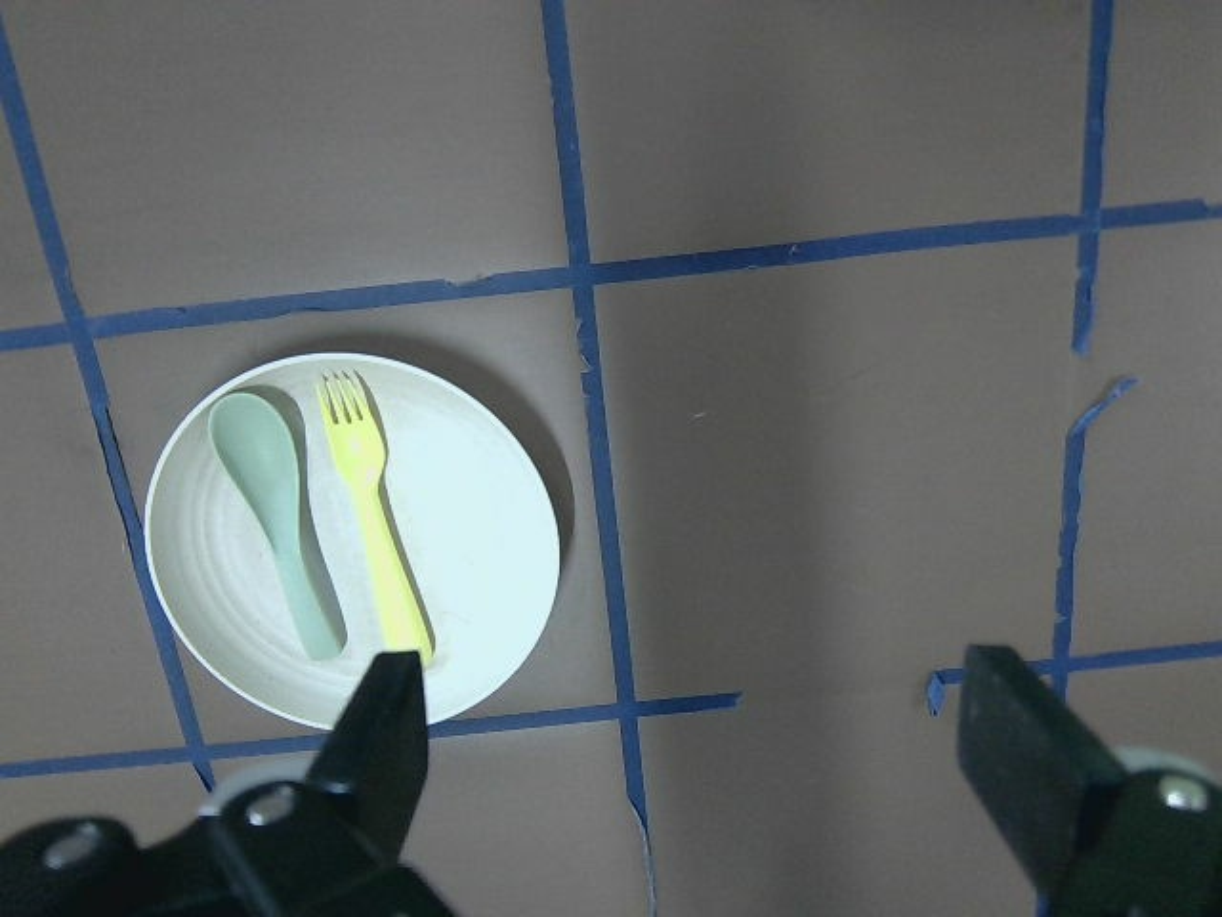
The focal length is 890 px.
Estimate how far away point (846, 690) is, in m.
0.49
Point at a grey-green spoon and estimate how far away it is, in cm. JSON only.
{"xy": [252, 438], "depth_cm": 44.0}
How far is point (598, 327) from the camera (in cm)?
42.7
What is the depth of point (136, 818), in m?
0.50
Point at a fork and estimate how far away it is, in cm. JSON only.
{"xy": [358, 447], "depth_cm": 43.1}
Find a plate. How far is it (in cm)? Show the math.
Position in the image: (472, 511)
Edge pixels: (146, 540), (558, 540)
Size in the image = 558 − 146 = 412 px
Actual size ≈ 20.2 cm
Depth = focal length × actual size ÷ size in the image = 890 × 20.2 ÷ 412 = 43.6 cm
